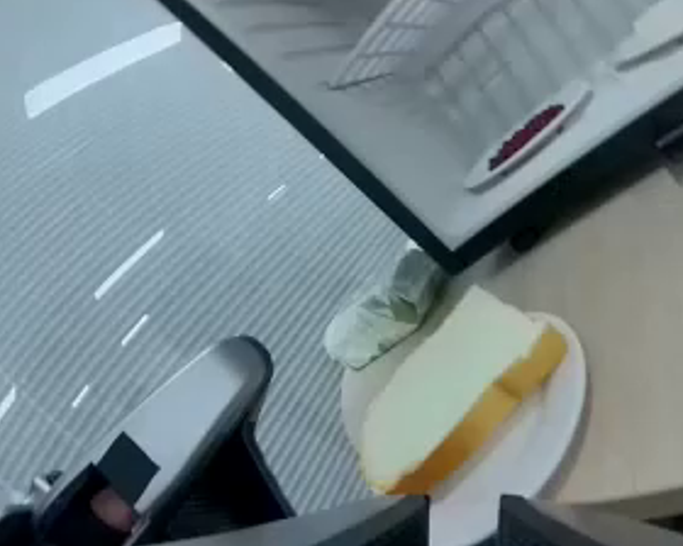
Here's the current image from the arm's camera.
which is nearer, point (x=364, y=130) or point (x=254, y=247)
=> Of point (x=364, y=130) and point (x=254, y=247), the shallower in depth is point (x=364, y=130).
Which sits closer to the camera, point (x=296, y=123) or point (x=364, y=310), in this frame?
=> In the comparison between point (x=296, y=123) and point (x=364, y=310), the closer to the camera is point (x=296, y=123).
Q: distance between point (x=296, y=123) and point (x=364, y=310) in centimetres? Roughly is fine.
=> Straight-line distance, point (x=296, y=123) to point (x=364, y=310): 21 cm.
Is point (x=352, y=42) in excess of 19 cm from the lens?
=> Yes.
